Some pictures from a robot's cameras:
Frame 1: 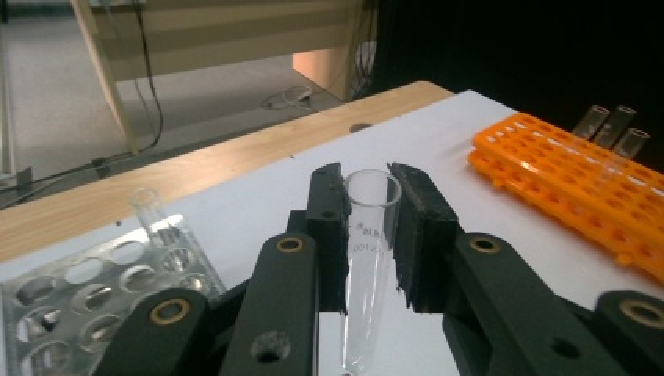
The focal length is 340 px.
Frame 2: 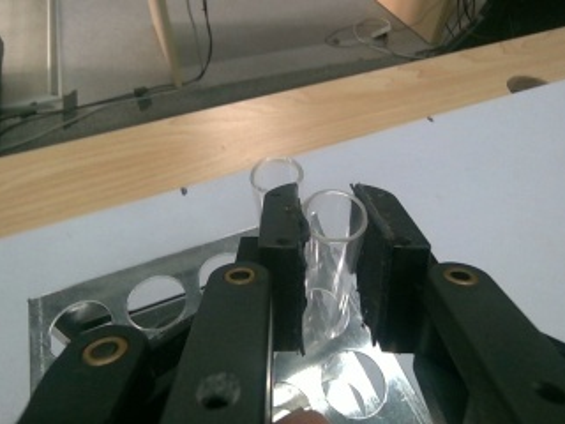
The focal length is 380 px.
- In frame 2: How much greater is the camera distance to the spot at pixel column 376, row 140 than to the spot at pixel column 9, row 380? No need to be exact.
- 11 cm
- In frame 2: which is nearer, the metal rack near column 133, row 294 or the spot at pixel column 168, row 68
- the metal rack near column 133, row 294
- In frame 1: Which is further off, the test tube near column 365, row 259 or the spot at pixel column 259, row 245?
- the spot at pixel column 259, row 245
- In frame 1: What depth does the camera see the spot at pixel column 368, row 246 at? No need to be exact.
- 9 cm
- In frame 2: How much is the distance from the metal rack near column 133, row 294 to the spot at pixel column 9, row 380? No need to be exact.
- 11 cm
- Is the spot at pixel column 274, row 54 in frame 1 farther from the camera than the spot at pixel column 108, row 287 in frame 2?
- yep
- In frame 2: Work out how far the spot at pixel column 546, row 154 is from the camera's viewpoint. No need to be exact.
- 29 cm
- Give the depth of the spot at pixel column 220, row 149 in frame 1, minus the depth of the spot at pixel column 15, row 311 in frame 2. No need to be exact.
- 26 cm
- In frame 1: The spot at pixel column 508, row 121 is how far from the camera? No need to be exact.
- 44 cm
